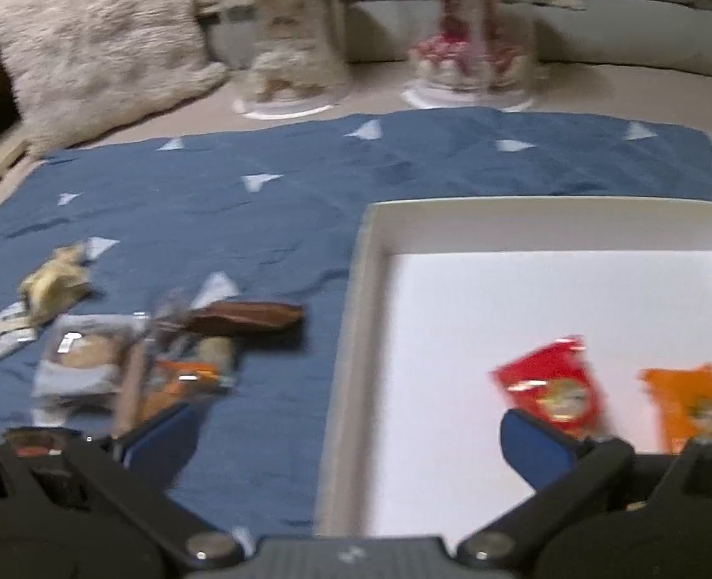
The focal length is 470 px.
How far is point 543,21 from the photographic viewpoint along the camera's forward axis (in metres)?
0.664

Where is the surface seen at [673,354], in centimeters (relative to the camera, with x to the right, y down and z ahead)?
(22.6, 4.4, 27.6)

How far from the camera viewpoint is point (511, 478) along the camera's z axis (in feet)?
0.795

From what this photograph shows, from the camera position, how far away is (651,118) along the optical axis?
21.28 inches

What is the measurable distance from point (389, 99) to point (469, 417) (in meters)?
0.517

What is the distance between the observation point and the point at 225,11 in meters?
0.577

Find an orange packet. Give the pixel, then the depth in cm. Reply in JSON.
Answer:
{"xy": [689, 401], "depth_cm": 21.8}

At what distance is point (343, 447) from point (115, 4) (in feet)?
2.375

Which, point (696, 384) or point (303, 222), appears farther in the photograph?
point (303, 222)

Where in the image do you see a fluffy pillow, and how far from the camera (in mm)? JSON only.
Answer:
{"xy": [99, 25], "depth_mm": 559}

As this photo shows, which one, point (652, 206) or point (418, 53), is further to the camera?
point (418, 53)

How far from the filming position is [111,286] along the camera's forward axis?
0.401 metres

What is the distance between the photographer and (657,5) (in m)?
0.608

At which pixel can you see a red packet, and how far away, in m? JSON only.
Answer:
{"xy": [553, 385], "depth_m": 0.246}

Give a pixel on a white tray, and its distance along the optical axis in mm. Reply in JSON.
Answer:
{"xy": [541, 214], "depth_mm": 341}

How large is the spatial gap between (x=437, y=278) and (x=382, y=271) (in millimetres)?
44

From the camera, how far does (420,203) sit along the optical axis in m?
0.350

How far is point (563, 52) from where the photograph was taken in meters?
0.687

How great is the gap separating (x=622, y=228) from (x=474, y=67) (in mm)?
329

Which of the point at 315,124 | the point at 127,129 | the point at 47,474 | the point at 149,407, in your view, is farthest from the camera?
the point at 127,129

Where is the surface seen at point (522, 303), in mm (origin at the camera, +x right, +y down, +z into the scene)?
(122, 10, 329)
